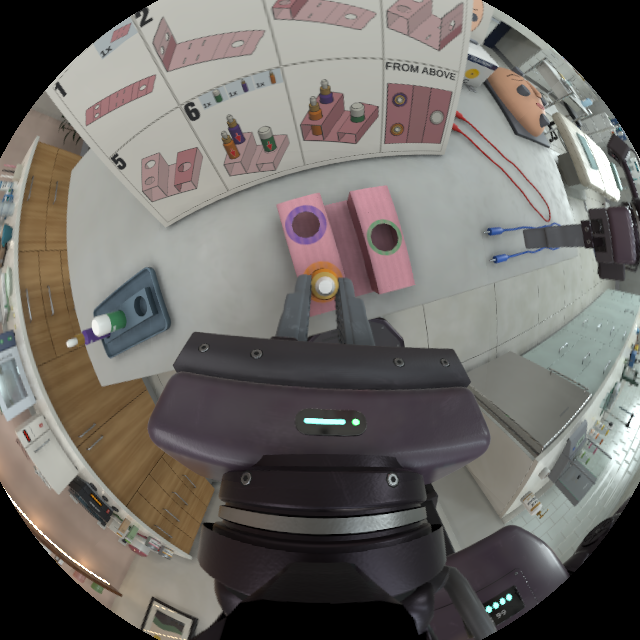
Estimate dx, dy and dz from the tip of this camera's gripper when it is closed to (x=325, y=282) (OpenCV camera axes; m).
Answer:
(0.000, 0.002, -0.034)

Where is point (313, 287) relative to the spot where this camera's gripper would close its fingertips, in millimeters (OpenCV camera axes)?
(-7, 2, -14)

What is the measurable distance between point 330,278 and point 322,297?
2.0 centimetres

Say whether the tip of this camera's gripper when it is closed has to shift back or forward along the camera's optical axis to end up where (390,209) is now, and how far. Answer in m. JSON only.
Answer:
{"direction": "forward", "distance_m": 0.048}

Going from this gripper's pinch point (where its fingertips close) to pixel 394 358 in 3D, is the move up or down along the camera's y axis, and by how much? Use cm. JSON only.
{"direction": "down", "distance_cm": 3.8}

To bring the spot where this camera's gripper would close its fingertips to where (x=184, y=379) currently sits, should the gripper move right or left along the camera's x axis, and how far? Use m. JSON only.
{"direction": "left", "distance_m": 0.046}

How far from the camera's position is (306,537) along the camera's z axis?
0.084ft

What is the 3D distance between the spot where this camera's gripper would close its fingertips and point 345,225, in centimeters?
12.5

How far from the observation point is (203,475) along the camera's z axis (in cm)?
6.1

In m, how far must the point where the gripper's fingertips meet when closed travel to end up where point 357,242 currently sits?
0.12

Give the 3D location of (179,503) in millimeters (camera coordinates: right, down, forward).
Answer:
(-1024, 1337, 922)

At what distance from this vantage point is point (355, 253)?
0.25 meters

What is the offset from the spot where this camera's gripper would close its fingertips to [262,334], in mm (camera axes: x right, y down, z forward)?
(-77, 43, 111)

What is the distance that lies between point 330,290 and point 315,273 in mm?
41

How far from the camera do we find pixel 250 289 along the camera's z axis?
0.855 ft

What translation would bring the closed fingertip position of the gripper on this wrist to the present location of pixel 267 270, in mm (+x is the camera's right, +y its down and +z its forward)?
(-68, -37, 94)

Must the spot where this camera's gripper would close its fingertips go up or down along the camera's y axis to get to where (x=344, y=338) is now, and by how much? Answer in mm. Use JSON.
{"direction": "down", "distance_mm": 34}

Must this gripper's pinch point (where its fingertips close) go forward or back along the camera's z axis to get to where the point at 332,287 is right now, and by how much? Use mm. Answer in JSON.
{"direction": "back", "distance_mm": 33}

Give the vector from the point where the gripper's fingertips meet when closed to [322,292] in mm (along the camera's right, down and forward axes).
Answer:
(-1, 8, -33)
